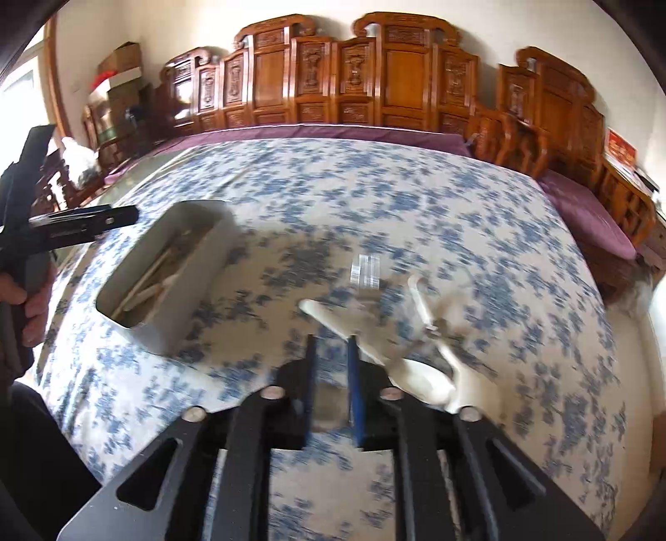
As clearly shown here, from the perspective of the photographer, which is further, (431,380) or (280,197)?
(280,197)

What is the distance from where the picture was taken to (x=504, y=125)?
0.505 meters

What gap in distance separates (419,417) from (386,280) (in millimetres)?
220

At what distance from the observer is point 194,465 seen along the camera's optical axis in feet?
0.160

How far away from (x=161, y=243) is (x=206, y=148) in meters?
0.521

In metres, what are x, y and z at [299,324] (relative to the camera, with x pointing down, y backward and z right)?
(0.042, -0.247, -0.032)

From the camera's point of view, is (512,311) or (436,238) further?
(436,238)

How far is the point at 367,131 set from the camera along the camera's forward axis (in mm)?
971

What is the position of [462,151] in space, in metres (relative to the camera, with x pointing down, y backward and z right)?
(-0.511, -0.825, 0.517)

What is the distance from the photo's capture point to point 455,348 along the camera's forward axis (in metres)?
0.220

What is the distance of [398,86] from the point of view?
36.16 inches

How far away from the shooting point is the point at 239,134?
3.634 feet

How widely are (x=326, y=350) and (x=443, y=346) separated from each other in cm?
10.9

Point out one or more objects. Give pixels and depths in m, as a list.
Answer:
- tray (196, 299): 0.259 m
- fork (366, 269): 0.291 m

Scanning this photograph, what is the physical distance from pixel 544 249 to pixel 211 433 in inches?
18.09

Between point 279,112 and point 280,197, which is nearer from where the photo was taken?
point 280,197

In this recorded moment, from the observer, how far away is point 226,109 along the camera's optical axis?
1194mm

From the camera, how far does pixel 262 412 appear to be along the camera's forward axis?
0.229ft
